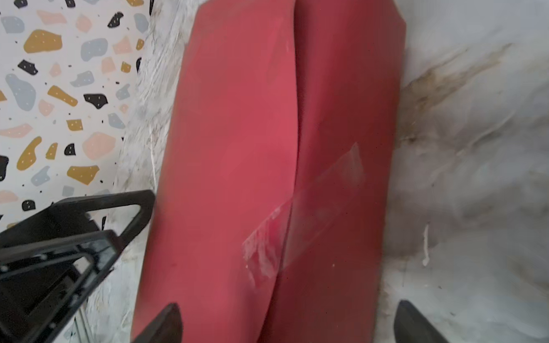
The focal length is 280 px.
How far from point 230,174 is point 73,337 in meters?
0.722

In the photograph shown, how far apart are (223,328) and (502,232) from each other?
4.69 inches

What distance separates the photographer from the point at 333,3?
111 mm

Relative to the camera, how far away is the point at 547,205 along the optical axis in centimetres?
10.3

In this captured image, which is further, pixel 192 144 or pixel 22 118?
pixel 22 118

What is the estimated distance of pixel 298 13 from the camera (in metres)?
0.111

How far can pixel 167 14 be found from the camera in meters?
0.518

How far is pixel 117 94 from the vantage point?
64.5 centimetres

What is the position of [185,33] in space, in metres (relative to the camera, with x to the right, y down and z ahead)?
(-0.138, -0.203, 0.433)

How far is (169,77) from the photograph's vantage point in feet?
1.482

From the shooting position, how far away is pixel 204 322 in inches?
4.70

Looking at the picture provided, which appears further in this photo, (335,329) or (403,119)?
(403,119)

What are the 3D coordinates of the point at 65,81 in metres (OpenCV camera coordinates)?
(-0.427, -0.174, 0.586)

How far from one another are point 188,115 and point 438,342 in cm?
14.6

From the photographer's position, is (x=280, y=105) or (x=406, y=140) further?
(x=406, y=140)

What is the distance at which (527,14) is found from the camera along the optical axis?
0.375 ft

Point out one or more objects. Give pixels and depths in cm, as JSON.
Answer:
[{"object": "paper", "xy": [274, 126], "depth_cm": 11.0}]
